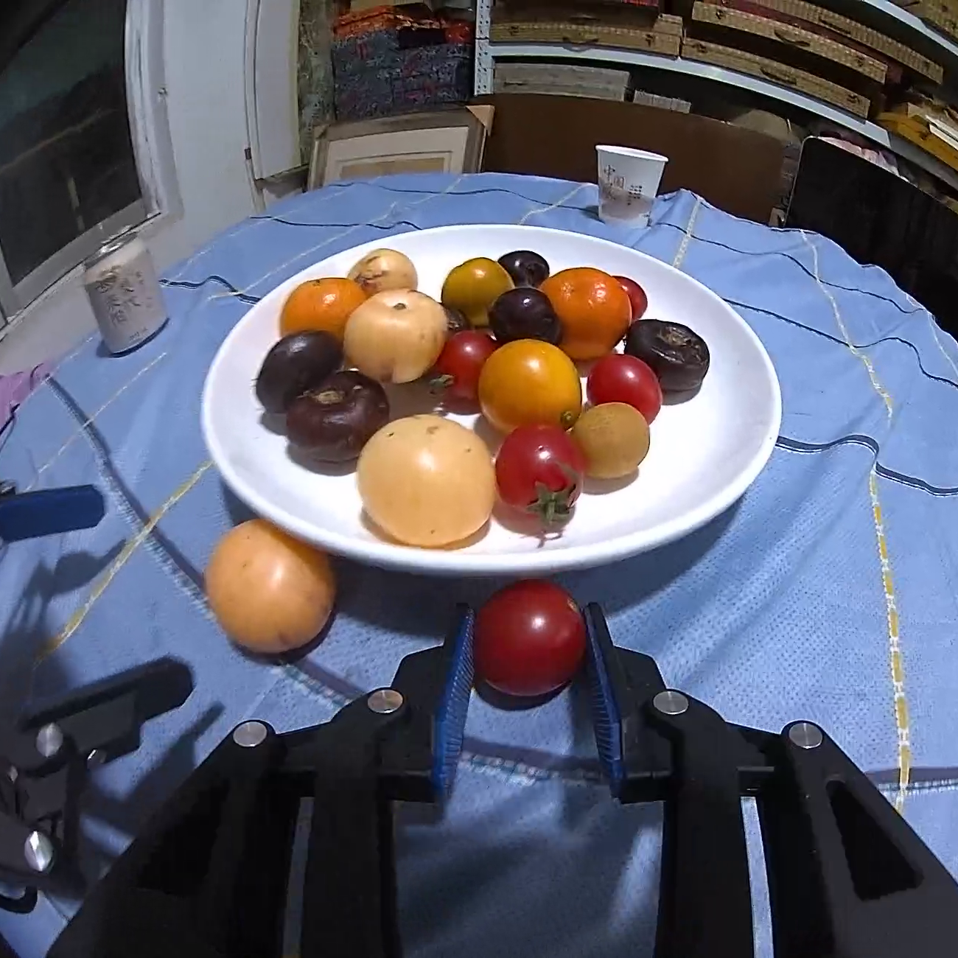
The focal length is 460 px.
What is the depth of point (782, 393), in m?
0.22
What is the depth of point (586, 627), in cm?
11.4
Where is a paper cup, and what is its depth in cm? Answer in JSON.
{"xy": [627, 174], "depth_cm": 34.8}
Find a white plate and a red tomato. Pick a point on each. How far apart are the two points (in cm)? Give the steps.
White plate: pixel (712, 441), depth ≈ 17.1 cm
Red tomato: pixel (619, 377), depth ≈ 16.3 cm
Offset across the image ≈ 4.6 cm
Depth offset = 17.1 - 16.3 = 0.8 cm
Total distance = √(offset across the image² + depth offset²) = √(4.6² + 0.8²) = 4.7 cm
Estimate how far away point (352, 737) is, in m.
0.07
